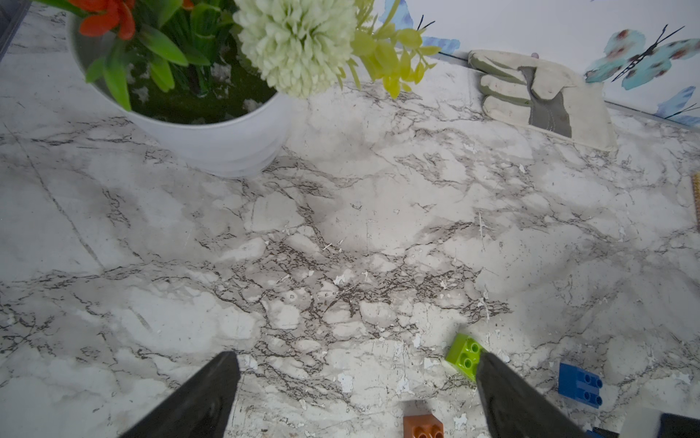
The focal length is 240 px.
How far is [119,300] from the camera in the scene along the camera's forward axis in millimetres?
209

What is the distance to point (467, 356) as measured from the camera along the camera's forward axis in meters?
0.244

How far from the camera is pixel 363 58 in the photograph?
0.163 meters

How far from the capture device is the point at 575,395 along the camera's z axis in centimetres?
26.0

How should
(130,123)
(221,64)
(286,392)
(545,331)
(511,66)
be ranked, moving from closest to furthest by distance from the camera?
(221,64)
(286,392)
(130,123)
(545,331)
(511,66)

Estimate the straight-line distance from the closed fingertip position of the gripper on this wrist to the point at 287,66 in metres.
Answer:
0.133

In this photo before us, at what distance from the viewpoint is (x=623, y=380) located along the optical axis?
29.8cm

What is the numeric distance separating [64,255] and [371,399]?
0.294m

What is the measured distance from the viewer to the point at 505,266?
29.9cm

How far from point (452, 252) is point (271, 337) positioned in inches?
8.33

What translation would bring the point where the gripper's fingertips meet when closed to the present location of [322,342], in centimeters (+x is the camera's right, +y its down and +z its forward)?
(-3.0, 5.7, 14.0)

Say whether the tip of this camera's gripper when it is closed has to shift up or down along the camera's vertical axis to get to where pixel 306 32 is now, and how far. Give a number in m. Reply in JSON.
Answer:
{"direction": "up", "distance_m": 0.137}

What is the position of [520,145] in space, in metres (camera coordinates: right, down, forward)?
(0.239, -0.104, 0.350)

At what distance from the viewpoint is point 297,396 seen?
0.221 metres

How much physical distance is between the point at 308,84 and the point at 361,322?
202mm

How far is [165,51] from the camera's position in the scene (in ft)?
0.370

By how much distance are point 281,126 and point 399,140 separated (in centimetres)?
16.2

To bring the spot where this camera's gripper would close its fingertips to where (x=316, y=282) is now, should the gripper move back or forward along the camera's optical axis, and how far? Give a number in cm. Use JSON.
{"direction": "forward", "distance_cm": 15.2}

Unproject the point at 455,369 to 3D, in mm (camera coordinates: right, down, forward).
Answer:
(107, 143, 257)

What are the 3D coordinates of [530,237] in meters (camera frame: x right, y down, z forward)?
(0.228, 0.017, 0.317)

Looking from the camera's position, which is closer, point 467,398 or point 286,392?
point 286,392

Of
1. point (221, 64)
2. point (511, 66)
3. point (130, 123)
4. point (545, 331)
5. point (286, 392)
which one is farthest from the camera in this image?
point (511, 66)

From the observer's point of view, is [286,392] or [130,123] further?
[130,123]

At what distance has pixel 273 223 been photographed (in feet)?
0.825

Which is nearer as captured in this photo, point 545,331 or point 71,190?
point 71,190

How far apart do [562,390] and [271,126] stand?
38.7 centimetres

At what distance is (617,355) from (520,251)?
0.170 m
